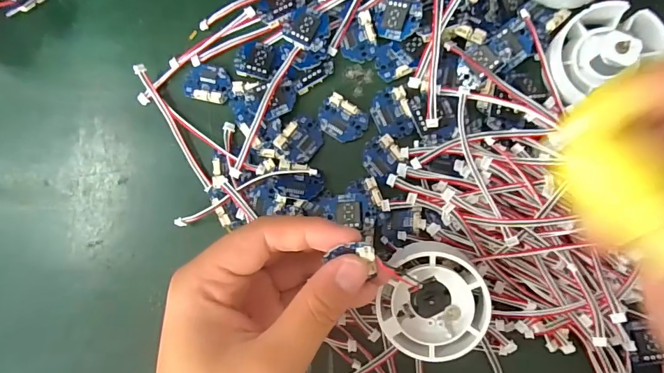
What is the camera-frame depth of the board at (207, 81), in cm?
26.2
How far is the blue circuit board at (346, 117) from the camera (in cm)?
25.0
